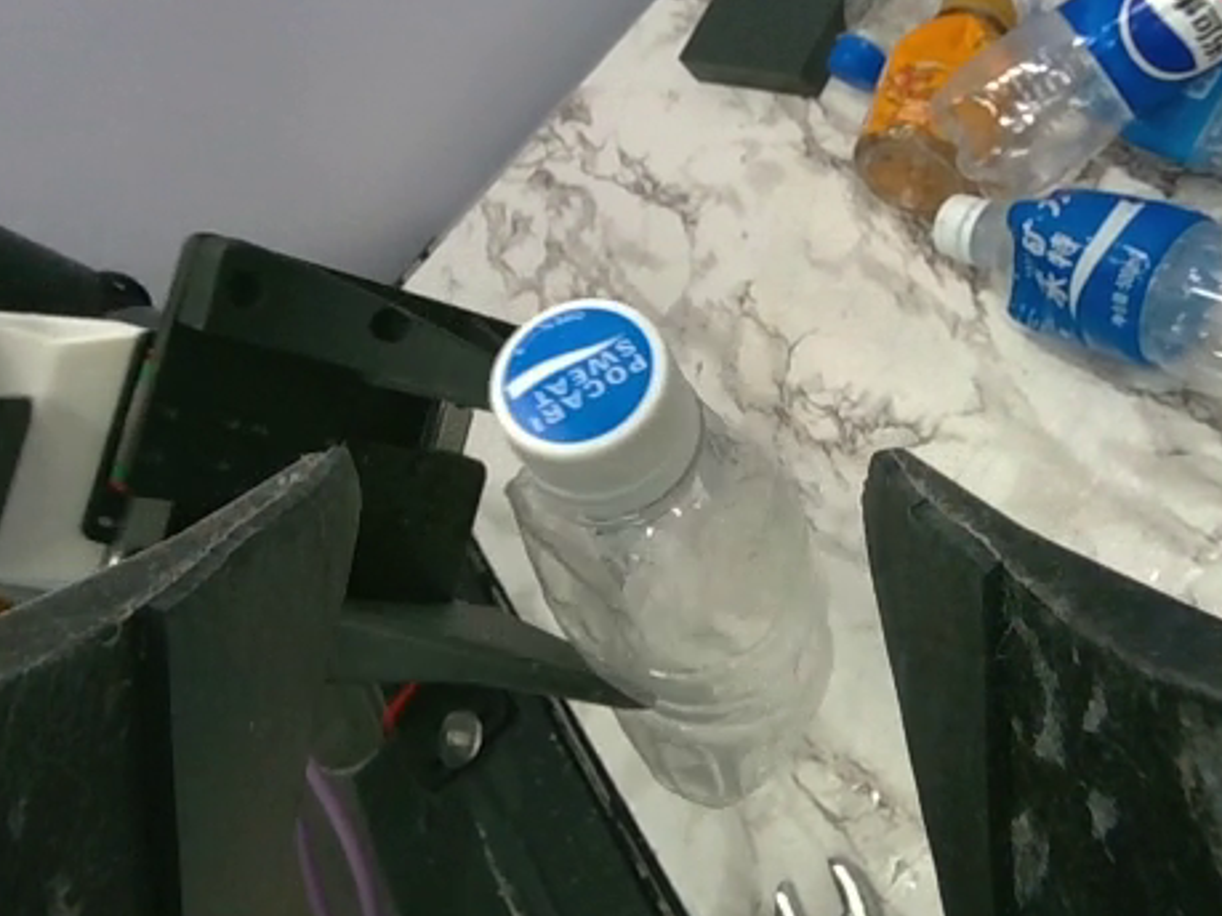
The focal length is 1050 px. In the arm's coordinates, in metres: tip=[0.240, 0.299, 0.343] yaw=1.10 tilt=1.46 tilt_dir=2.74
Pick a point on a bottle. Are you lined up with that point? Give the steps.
Bottle: at (666, 539)
Spot straight below the gripper: (1116, 784)
Error right in the picture ~ -0.009 m
Error up in the picture ~ 0.003 m
Picture right, in the arm's axes = (cos(yaw), sin(yaw)) = (cos(1.10), sin(1.10)) = (0.454, 0.891)
Picture up, in the arm's axes = (-sin(yaw), cos(yaw)) = (-0.891, 0.454)
Move = error right * picture right + error up * picture up = -0.009 * (0.454, 0.891) + 0.003 * (-0.891, 0.454) = (-0.007, -0.007) m
New position = tip + move = (0.240, 0.299) + (-0.007, -0.007) = (0.233, 0.292) m
Distance to move = sqrt((-0.007)**2 + (-0.007)**2) = 0.010 m
Lined up (within 0.02 m)? 0.010 < 0.02, so yes
